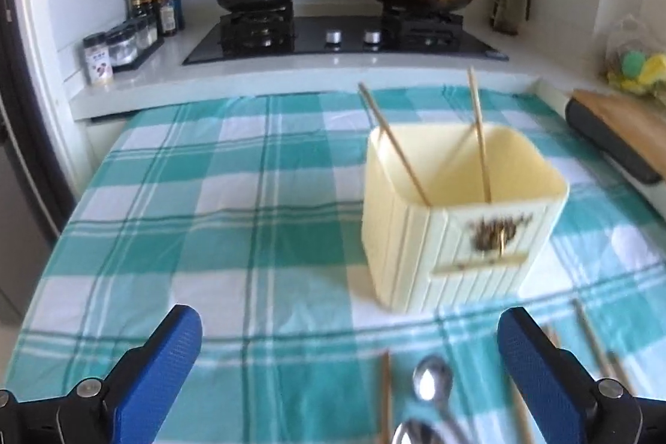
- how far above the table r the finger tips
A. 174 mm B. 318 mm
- A
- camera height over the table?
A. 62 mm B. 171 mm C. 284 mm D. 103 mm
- C
